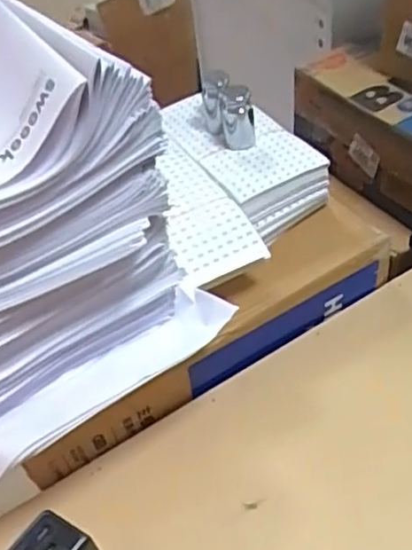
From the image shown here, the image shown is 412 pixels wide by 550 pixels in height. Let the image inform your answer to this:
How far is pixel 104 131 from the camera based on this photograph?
478mm

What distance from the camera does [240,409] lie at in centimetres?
67.9

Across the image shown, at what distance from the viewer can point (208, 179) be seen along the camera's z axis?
76.4cm

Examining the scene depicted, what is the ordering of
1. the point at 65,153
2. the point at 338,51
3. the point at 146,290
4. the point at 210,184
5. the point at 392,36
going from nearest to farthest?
1. the point at 65,153
2. the point at 146,290
3. the point at 210,184
4. the point at 392,36
5. the point at 338,51

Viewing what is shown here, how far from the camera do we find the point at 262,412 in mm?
668

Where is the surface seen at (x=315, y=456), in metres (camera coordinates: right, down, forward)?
(0.115, 0.190, 0.633)

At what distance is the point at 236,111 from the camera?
80.0 cm

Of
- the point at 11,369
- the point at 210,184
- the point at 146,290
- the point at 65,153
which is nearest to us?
the point at 65,153

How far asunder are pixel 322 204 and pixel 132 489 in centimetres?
42.3

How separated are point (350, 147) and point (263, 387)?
1.429 feet

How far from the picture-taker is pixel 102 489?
62.7 centimetres

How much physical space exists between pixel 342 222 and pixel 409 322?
15.4 centimetres

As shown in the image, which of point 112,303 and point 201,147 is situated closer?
point 112,303

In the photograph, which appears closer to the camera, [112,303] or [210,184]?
[112,303]

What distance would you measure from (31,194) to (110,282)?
0.403 ft

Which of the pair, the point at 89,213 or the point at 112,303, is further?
the point at 112,303

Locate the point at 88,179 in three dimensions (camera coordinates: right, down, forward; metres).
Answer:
(-0.086, -0.067, 0.486)

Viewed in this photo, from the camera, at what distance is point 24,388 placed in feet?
1.85

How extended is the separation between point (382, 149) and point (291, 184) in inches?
9.12

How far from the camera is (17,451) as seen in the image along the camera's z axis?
0.52 m

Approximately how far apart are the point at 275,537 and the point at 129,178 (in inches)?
14.22

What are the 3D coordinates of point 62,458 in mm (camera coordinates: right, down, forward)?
(-148, 188, 633)

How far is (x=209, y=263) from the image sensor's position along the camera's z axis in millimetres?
675
